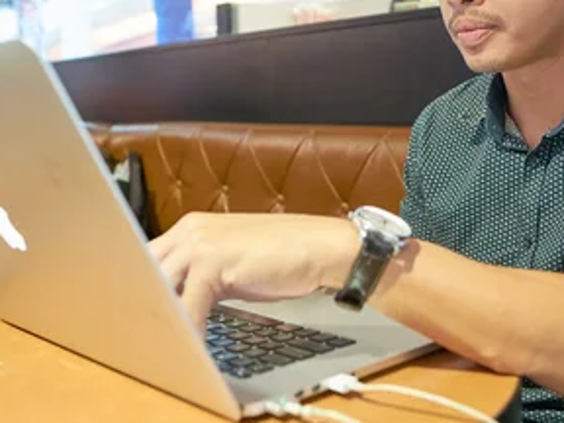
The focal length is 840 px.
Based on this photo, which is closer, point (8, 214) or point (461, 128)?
point (8, 214)

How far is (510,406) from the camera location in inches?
27.5

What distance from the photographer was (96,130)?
3.36m

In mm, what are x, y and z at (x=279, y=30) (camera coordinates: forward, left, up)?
(2651, 9, 577)

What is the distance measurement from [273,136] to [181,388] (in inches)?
61.4

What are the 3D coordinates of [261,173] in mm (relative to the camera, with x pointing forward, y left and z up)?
(2277, 53, 104)

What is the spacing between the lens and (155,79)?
353 centimetres

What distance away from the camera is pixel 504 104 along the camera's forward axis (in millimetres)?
1202

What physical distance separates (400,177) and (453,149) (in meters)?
0.48

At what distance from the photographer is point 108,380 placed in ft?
2.67

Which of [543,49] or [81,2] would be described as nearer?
[543,49]

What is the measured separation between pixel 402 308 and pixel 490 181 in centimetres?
46

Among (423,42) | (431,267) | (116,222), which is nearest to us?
(116,222)

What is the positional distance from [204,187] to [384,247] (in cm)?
186

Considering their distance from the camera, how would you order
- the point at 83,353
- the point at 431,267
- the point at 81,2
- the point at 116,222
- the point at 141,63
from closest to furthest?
1. the point at 116,222
2. the point at 431,267
3. the point at 83,353
4. the point at 141,63
5. the point at 81,2

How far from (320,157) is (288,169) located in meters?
0.15

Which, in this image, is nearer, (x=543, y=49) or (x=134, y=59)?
(x=543, y=49)

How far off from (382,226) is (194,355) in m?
0.22

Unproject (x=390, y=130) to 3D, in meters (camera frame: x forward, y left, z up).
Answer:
(1.84, -0.24, 0.18)

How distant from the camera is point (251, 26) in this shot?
139 inches

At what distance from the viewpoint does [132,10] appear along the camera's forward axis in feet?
26.2

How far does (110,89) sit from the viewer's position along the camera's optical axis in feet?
13.1

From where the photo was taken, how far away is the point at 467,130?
4.11ft
